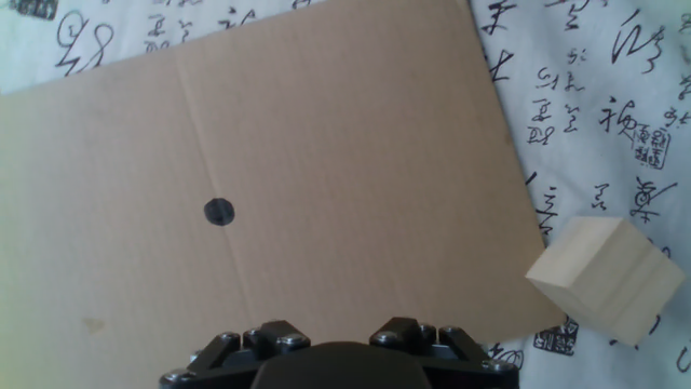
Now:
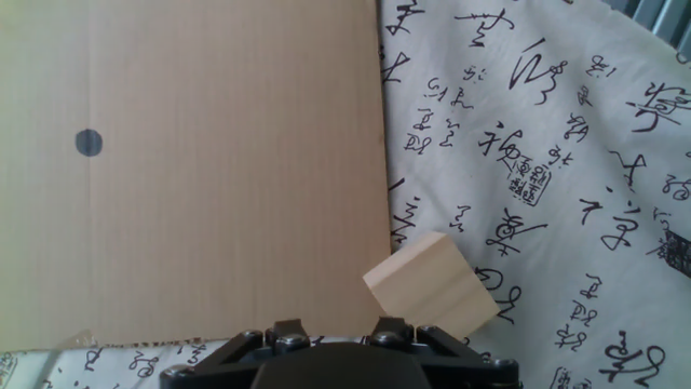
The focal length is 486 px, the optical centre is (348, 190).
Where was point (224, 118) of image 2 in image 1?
[349, 155]
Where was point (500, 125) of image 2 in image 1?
[612, 100]
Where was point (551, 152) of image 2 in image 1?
[666, 115]
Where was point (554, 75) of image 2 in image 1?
[657, 41]
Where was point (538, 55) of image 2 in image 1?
[637, 26]
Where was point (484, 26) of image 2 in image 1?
[574, 8]
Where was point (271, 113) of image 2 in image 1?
[394, 139]
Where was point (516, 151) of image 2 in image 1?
[633, 121]
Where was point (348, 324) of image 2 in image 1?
[521, 324]
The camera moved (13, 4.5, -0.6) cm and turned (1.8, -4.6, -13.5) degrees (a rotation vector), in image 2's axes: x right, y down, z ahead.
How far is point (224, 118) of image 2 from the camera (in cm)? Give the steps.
Same point in image 1: (349, 155)
Lens distortion: small
With the camera's turn undone = (349, 155) rotated by (-1.8, 4.6, 13.5) degrees = (394, 176)
Disparity in x = 394 - 224 = 170 px
Pixels from centre = 394 - 348 = 46 px
Depth = (focal length · move right - pixels from centre · move ahead) / disparity = (486 · 13 - 46 · (-0.6)) / 170 = (6318 - (-27.6)) / 170 = 6345.6 / 170 = 37.3 cm
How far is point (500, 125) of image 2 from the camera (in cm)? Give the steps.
Same point in image 1: (612, 100)
Lens distortion: small
With the camera's turn undone = (612, 100) rotated by (-1.8, 4.6, 13.5) degrees = (677, 183)
Disparity in x = 677 - 500 = 177 px
Pixels from centre = 677 - 348 = 329 px
Depth = (focal length · move right - pixels from centre · move ahead) / disparity = (486 · 13 - 329 · (-0.6)) / 177 = (6318 - (-197.4)) / 177 = 6515.4 / 177 = 36.8 cm
